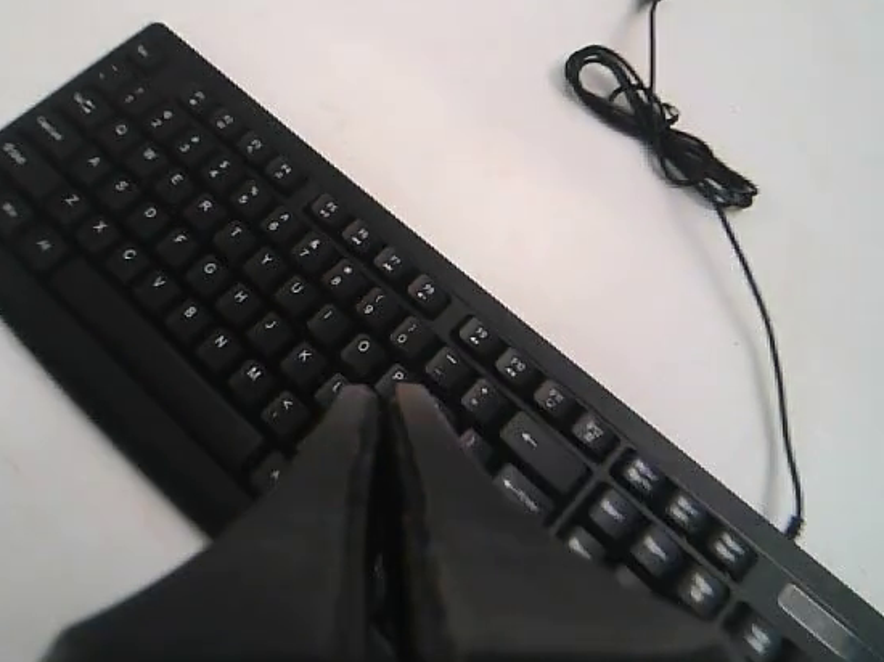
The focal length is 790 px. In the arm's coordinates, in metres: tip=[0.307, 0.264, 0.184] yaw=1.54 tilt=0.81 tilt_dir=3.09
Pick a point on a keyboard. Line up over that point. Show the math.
Keyboard: at (196, 275)
Spot straight below the gripper: (344, 584)
Offset right in the picture ≈ -0.066 m
Offset up in the picture ≈ 0.117 m
Picture right, in the arm's axes = (cos(yaw), sin(yaw)) = (cos(1.54), sin(1.54)) = (0.031, 1.000)
Picture up, in the arm's axes = (-sin(yaw), cos(yaw)) = (-1.000, 0.031)
Move = offset right * picture right + offset up * picture up = -0.066 * (0.031, 1.000) + 0.117 * (-1.000, 0.031) = (-0.119, -0.062) m
Target = tip + move = (0.307, 0.264) + (-0.119, -0.062) = (0.188, 0.202) m
Distance to move = sqrt((-0.119)^2 + (-0.062)^2) = 0.134 m
Lined up already (within 0.02 m)? 0.134 >= 0.02, so no
